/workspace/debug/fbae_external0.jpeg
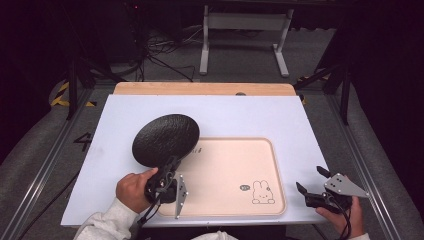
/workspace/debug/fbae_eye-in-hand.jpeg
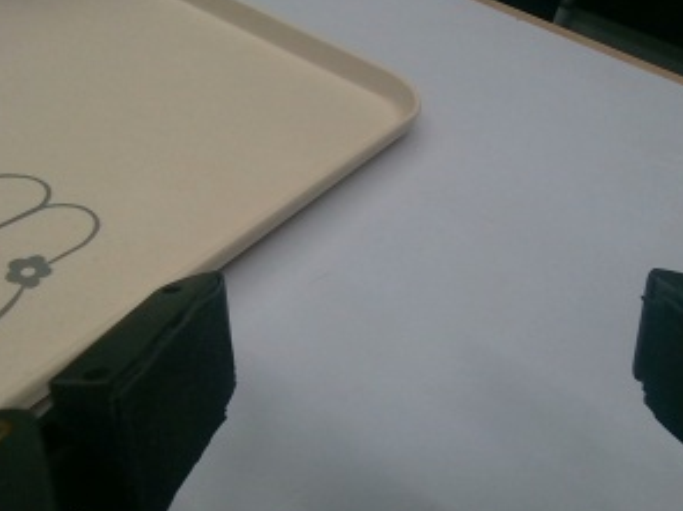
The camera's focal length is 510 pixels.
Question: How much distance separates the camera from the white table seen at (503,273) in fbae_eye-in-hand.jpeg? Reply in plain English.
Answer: 188 millimeters or so.

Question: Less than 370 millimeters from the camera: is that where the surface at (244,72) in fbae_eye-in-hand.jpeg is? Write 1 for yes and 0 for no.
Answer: 1

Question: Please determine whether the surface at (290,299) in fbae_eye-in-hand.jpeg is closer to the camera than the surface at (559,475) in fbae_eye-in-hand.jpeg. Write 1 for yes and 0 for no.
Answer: 0

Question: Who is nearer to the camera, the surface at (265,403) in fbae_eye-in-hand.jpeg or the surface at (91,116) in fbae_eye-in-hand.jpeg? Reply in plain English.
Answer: The surface at (265,403) in fbae_eye-in-hand.jpeg is closer to the camera.

